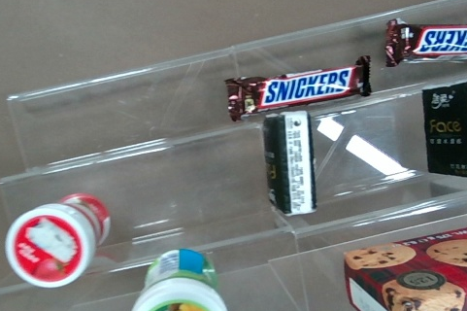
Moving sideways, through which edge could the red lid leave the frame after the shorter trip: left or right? left
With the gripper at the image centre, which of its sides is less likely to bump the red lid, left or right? right
